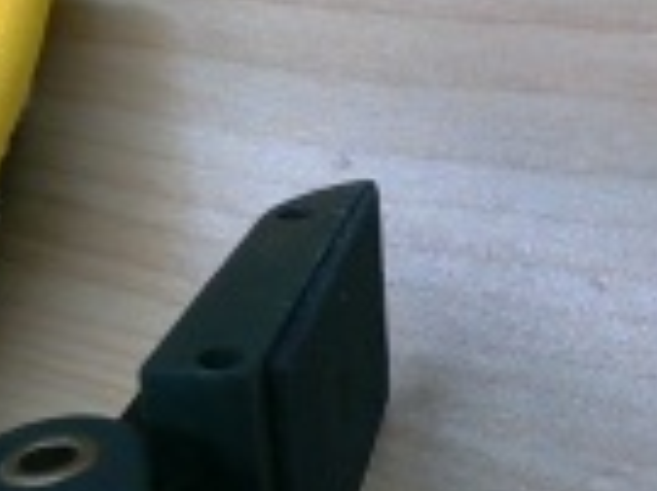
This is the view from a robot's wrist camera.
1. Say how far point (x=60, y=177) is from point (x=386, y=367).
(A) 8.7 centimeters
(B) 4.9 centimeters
B
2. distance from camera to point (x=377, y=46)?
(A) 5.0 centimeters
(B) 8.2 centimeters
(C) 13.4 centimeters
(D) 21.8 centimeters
C
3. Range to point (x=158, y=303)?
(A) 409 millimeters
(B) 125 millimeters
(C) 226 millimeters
B
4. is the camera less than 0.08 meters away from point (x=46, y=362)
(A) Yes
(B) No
B
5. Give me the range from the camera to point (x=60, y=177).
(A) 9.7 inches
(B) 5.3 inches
B
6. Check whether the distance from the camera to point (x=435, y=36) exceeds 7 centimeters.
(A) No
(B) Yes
B
